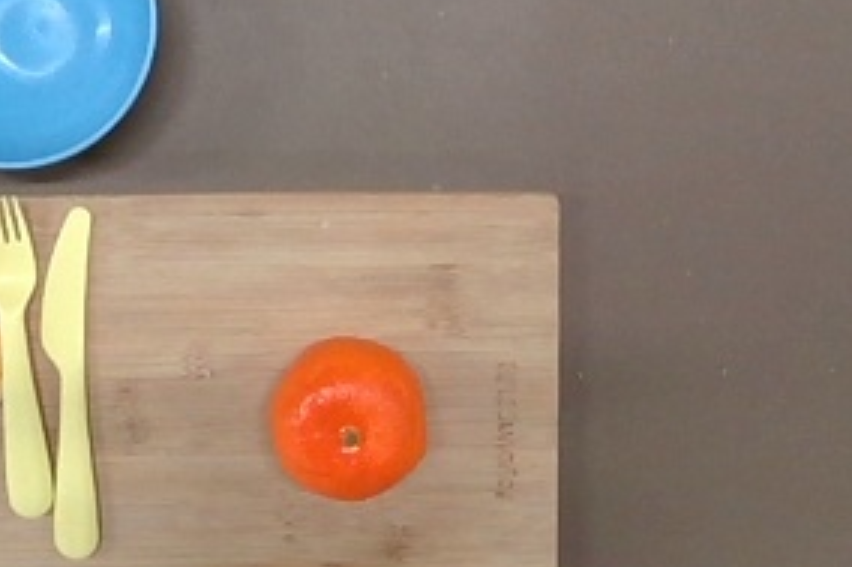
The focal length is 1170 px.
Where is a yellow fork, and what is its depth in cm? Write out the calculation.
Pixel: (7, 238)
Endpoints: (5, 198), (27, 515)
Size in pixels = √((27 − 5)² + (515 − 198)²) = 318 px
Real size ≈ 15.6 cm
Distance from the camera = focal length × real size / size in pixels = 1170 × 15.6 / 318 = 57.4 cm
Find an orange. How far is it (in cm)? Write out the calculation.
Pixel: (346, 406)
Endpoints: (346, 337), (346, 499)
Size in pixels = 499 − 337 = 162 px
Real size ≈ 7.3 cm
Distance from the camera = focal length × real size / size in pixels = 1170 × 7.3 / 162 = 52.7 cm
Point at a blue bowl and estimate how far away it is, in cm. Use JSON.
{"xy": [7, 16], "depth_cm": 56.4}
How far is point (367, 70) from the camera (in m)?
0.581
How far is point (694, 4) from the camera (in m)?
0.581
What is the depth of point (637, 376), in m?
0.589
